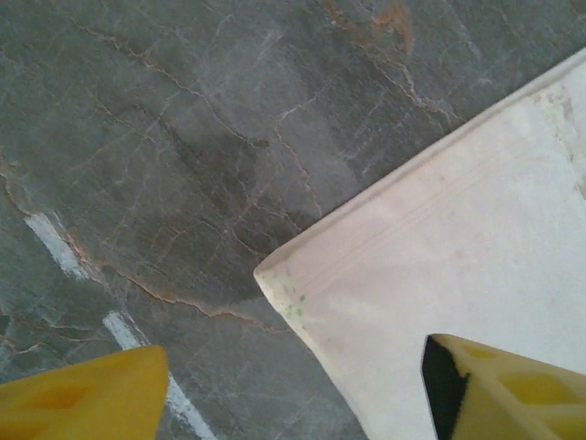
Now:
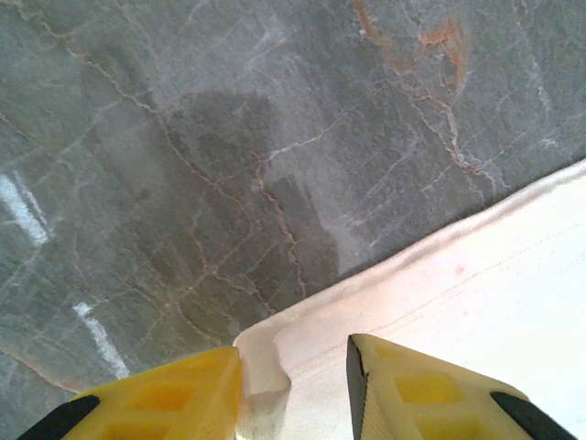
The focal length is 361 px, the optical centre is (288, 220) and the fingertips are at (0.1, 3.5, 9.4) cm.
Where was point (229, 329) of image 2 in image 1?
[270, 245]
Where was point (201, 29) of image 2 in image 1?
[226, 37]
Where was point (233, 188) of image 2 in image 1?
[260, 141]
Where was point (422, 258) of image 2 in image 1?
[411, 174]
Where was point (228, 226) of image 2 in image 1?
[260, 169]
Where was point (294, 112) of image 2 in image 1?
[295, 83]
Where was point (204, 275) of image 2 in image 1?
[248, 206]
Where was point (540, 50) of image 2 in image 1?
[464, 16]
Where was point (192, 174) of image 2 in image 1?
[232, 135]
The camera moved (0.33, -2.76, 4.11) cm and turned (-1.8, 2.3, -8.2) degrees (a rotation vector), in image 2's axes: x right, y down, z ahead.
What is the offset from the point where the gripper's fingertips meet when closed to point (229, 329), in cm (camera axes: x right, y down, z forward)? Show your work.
Same point in image 1: (270, 245)
Lens distortion: small
Corrected for the turn = (270, 245) rotated by (1.8, -2.3, 8.2) degrees = (253, 230)
Disparity in y = 230 - 329 = -99 px
Pixels from centre = 230 - 220 = 10 px
Depth = (focal length · move down - pixels from centre · move ahead) / disparity = (361 · (-2.76) - 10 · 4.11) / (-99) = (-996.36 - 41.1) / (-99) = -1037.46 / (-99) = 10.5 cm
Right of the camera = (x - centre x) · depth / focal length = (229 - 288) · 10.5 / 361 = -1.7 cm
Down from the camera = (y - centre y) · depth / focal length = (329 - 220) · 10.5 / 361 = 3.2 cm
From the fingertips = (right, down, depth) - fingertips = (-1.7, 3.2, 10.5) - (0.1, 3.5, 9.4) = (-1.8, -0.3, 1.1) cm
Between the fingers? maybe
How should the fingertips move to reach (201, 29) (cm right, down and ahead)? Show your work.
Same point in image 1: (226, 37)
Lens distortion: small
Corrected for the turn = (226, 37) rotated by (1.8, -2.3, 8.2) degrees = (238, 13)
Disparity in x = 238 - 201 = 37 px
Pixels from centre = 238 - 288 = -50 px
Depth = (focal length · move right - pixels from centre · move ahead) / disparity = (361 · 0.33 - (-50) · 4.11) / 37 = (119.13 - (-205.5)) / 37 = 324.63 / 37 = 8.8 cm
Right of the camera = (x - centre x) · depth / focal length = (201 - 288) · 8.8 / 361 = -2.1 cm
Down from the camera = (y - centre y) · depth / focal length = (29 - 220) · 8.8 / 361 = -4.7 cm
From the fingertips = (right, down, depth) - fingertips = (-2.1, -4.7, 8.8) - (0.1, 3.5, 9.4) = (-2.2, -8.2, -0.6) cm
Between the fingers? no
